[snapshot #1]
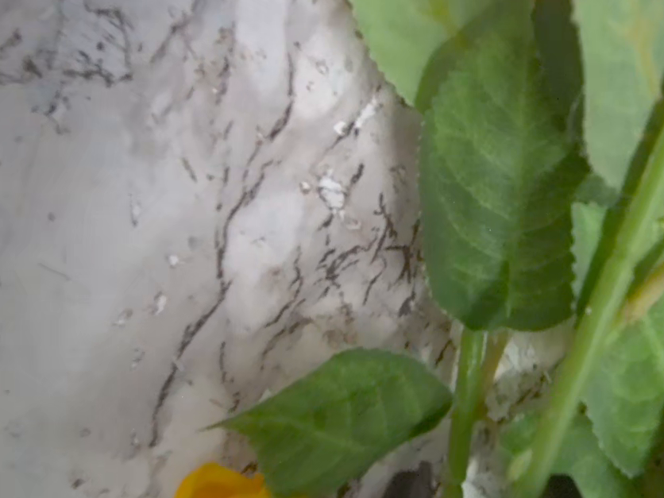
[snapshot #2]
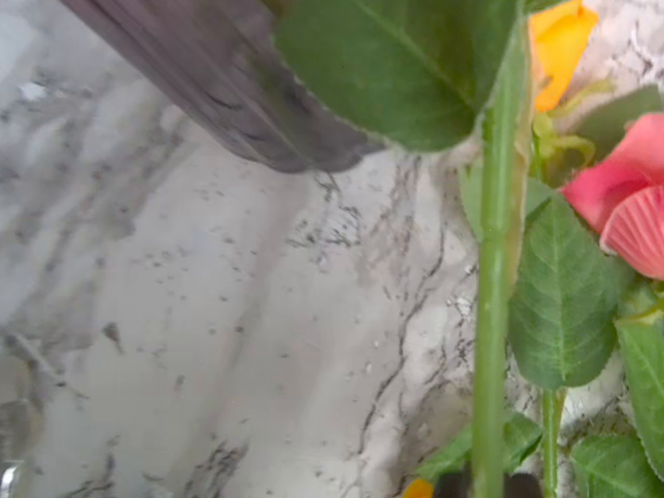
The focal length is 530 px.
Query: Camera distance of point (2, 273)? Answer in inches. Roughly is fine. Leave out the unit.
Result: 11
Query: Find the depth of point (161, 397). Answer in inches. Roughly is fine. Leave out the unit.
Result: 10
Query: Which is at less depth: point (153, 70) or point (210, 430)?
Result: point (153, 70)
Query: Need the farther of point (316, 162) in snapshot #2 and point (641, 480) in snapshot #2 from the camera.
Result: point (316, 162) in snapshot #2
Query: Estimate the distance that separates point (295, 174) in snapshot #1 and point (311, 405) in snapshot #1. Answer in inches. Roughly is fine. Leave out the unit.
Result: 2
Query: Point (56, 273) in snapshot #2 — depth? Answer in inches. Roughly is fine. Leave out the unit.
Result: 11
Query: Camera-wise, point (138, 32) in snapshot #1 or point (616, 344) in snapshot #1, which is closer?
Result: point (616, 344) in snapshot #1
